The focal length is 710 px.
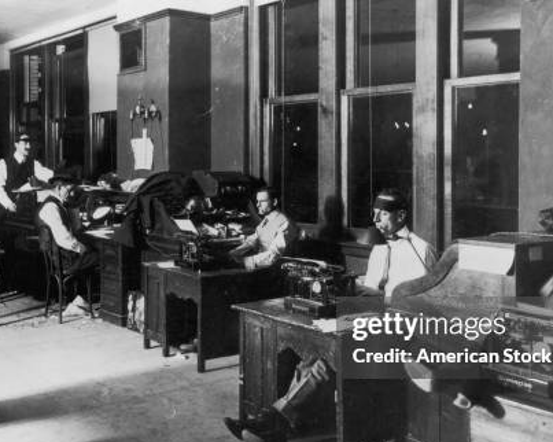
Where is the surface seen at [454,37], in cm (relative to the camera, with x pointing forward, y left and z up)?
(533, -134, 137)

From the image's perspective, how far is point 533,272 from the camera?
3.12 meters

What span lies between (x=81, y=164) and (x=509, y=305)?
27.6ft

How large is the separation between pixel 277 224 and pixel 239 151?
64.1 inches

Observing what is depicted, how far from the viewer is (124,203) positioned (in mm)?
7774

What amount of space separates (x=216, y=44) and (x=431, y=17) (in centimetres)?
285

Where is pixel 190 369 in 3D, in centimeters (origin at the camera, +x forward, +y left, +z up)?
(528, 65, -112)

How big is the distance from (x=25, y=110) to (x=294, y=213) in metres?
6.59

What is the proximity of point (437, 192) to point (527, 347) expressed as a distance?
3.01 m

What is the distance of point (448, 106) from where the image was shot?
17.7ft

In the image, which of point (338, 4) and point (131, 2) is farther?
point (131, 2)

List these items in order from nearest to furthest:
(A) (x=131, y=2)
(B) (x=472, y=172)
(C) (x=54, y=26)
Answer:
(B) (x=472, y=172) < (A) (x=131, y=2) < (C) (x=54, y=26)

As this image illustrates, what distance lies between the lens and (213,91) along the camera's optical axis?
25.0ft

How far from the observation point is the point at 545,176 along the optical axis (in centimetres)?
440

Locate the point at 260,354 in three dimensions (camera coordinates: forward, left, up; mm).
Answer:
(4017, 94, -762)

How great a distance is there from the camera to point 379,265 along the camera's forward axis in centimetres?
460

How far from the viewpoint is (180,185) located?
653cm

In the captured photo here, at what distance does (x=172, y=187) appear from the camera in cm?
654

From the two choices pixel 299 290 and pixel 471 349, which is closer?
pixel 471 349

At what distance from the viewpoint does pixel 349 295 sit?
4007 millimetres

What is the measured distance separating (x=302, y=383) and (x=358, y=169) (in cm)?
290

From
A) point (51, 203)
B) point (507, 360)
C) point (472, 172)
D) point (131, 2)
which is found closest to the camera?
point (507, 360)
